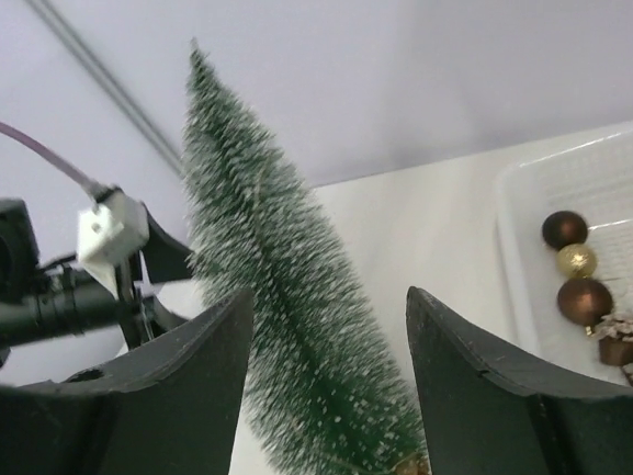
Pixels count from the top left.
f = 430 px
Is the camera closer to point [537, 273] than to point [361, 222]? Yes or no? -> yes
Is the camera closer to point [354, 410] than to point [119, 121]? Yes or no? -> yes
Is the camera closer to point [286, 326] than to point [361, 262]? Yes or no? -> yes
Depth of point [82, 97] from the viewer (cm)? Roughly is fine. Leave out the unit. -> 88
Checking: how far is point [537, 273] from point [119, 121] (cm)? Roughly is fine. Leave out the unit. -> 87
